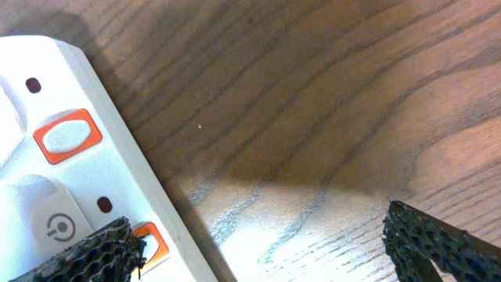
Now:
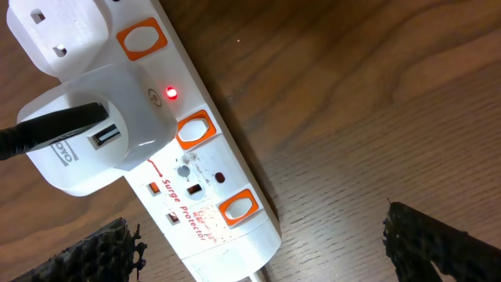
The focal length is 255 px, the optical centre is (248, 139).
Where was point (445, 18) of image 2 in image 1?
[461, 85]
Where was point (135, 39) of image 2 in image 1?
[57, 137]
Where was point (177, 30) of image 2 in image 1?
[125, 117]
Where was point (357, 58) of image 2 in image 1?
[353, 139]
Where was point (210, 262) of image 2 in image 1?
out of view
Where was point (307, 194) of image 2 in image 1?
out of view
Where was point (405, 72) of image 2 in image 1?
[420, 154]
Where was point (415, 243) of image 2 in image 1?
on the gripper
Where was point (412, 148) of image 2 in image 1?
hidden
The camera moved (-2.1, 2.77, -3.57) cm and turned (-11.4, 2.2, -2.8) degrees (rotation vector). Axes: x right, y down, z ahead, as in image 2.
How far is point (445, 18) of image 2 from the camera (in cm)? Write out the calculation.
Match in image 1: (461, 85)
Lens distortion: small
Without the rotation = (461, 85) rotated by (11.4, -2.2, 2.8) degrees = (460, 43)
Shift in y = 43 - 18 = 25 px
Pixels from centre = 43 - 139 = -96 px
Depth = (focal length × move down - pixels from centre × move ahead) / shift = (255 × 2.77 - (-96) × (-3.57)) / 25 = (706.35 - 342.72) / 25 = 363.63 / 25 = 14.5 cm
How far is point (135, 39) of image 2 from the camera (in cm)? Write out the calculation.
Match in image 1: (57, 137)
Lens distortion: small
Without the rotation = (57, 137) rotated by (11.4, -2.2, 2.8) degrees = (38, 74)
Shift in x = 38 - 135 = -97 px
Pixels from centre = 38 - 248 = -210 px
Depth = (focal length × move right - pixels from centre × move ahead) / shift = (255 × (-2.1) - (-210) × (-3.57)) / (-97) = (-535.5 - 749.7) / (-97) = -1285.2 / (-97) = 13.2 cm
